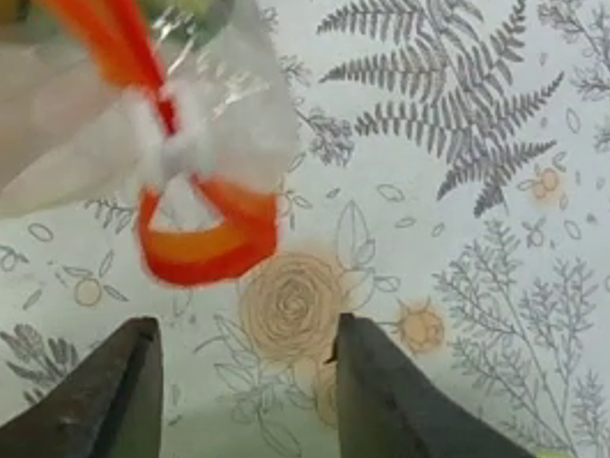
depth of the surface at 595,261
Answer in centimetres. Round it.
43 centimetres.

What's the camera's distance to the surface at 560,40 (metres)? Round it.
0.41 metres.

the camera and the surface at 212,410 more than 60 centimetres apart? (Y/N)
N.

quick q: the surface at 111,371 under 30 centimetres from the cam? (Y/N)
Y.

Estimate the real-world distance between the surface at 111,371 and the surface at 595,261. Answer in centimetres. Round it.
34 centimetres.

